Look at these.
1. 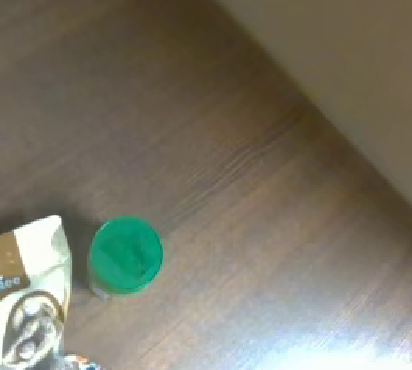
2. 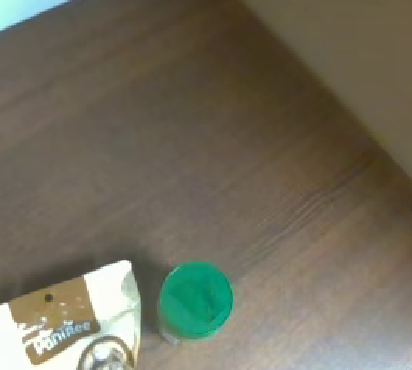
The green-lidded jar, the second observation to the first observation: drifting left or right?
left

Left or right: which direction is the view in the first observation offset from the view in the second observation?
right

